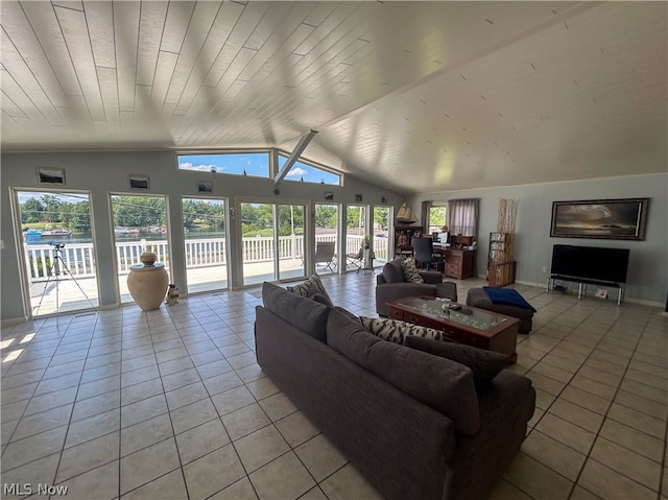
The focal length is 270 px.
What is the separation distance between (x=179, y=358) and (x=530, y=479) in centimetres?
296

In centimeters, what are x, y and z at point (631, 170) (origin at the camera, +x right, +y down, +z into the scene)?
(483, -128, 445)

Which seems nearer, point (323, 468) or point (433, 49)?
point (323, 468)

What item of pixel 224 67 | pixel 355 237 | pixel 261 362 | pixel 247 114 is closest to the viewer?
pixel 224 67

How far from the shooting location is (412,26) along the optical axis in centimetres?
183

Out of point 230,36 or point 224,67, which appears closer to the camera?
point 230,36

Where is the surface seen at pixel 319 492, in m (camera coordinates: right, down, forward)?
(-0.07, 1.27, 1.44)

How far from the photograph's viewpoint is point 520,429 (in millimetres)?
1508

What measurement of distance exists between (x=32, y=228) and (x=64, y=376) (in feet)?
9.11

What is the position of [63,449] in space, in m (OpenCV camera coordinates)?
(-1.68, 1.24, 1.71)

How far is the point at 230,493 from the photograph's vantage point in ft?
4.69

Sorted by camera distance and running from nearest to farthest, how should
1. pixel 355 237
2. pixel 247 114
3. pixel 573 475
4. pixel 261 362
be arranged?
pixel 573 475 < pixel 261 362 < pixel 247 114 < pixel 355 237

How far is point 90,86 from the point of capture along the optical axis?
81.6 inches

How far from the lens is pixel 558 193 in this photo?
546 cm

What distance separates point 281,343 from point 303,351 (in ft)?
1.08

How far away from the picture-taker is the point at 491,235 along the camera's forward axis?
6.56 meters

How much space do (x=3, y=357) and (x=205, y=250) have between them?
9.51ft

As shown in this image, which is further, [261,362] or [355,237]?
[355,237]

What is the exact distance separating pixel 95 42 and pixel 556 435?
12.2 ft

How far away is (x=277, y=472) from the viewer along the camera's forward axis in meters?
1.56

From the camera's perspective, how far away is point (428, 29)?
1.87 m

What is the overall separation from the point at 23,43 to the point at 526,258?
24.9 ft

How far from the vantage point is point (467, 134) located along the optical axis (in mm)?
3973
